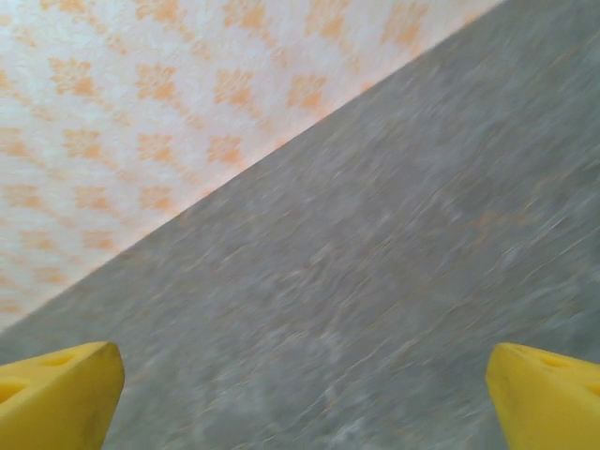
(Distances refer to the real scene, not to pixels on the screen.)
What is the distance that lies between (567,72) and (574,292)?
205 millimetres

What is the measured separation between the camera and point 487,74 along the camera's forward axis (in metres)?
0.366

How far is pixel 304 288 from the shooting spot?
346mm

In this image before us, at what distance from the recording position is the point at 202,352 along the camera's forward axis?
37.5cm

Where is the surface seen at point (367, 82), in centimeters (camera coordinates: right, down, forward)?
(8.3, -18.2, 47.8)

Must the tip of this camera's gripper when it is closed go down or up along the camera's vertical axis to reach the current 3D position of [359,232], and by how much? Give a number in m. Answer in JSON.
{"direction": "up", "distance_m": 0.025}

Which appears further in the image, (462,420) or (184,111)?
(184,111)

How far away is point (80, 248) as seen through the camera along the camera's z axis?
625mm

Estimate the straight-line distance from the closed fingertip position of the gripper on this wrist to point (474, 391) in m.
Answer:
0.179

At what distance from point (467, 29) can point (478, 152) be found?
7.96 inches

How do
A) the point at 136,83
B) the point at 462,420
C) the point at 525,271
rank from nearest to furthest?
the point at 462,420 < the point at 525,271 < the point at 136,83

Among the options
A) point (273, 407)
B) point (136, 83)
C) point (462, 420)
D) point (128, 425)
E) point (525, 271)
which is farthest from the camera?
point (136, 83)

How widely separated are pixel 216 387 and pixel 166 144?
331 mm

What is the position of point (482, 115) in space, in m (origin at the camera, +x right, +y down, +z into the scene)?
(0.167, -0.099, 0.340)

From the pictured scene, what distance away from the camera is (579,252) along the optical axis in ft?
0.760

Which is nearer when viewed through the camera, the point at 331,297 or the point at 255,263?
the point at 331,297

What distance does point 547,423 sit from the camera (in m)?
0.072

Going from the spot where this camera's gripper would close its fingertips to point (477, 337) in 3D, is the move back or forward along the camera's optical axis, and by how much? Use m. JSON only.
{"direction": "forward", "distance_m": 0.145}

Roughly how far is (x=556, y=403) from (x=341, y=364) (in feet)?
0.741

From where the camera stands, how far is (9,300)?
696 millimetres

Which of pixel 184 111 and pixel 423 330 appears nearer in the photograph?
pixel 423 330

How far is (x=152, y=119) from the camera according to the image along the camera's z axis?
48.0cm

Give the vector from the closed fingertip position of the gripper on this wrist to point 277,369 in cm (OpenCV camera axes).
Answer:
(-2.3, 9.1, 21.9)

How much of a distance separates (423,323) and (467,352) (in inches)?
1.39

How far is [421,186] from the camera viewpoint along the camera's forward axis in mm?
335

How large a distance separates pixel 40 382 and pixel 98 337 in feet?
1.690

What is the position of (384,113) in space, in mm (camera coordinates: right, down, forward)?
(94, -125, 424)
